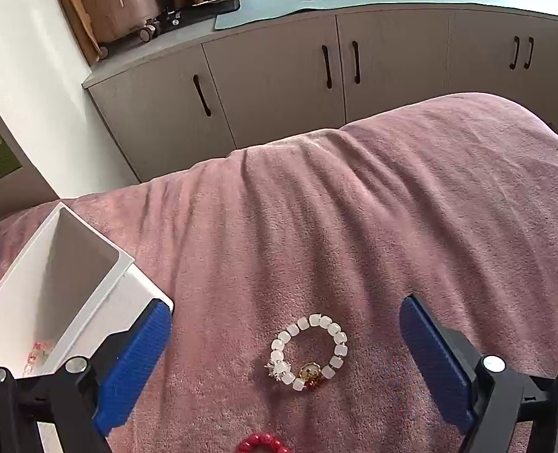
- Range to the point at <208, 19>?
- 79.5 centimeters
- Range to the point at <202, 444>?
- 21.3 centimeters
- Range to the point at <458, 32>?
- 69.1 centimeters
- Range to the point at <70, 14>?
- 57.9 centimeters
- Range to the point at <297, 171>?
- 37.7 centimeters
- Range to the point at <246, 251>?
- 32.4 centimeters
